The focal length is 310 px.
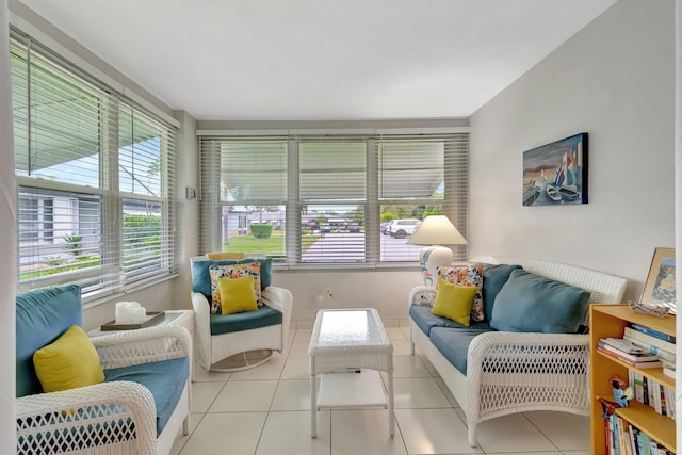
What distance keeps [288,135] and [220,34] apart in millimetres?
1633

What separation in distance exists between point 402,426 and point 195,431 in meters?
1.22

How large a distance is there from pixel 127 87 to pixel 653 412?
3.88 meters

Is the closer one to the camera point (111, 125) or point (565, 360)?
point (565, 360)

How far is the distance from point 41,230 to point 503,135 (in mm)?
3490

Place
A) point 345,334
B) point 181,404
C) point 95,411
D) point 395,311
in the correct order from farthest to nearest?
point 395,311
point 345,334
point 181,404
point 95,411

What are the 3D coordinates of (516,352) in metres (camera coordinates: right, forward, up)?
(0.96, 1.72, -0.68)

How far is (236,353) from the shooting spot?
252 cm

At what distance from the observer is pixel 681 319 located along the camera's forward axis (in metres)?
0.90

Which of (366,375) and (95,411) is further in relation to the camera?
(366,375)

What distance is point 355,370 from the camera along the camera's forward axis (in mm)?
2209

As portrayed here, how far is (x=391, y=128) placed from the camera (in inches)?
143

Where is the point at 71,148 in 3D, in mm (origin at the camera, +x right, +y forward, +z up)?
(-1736, 2023, 509)

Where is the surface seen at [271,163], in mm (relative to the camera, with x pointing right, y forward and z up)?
(-815, 3664, 747)

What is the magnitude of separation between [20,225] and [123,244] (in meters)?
0.88

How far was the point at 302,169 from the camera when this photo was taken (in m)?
3.66

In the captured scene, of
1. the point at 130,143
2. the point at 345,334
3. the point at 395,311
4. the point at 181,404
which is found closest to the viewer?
the point at 181,404

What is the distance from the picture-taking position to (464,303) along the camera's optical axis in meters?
2.40

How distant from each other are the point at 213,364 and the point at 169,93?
8.10ft

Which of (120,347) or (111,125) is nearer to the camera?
(120,347)

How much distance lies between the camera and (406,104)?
3.17m

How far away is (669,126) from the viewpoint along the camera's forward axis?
1.48m

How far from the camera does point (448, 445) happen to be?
1.71 meters
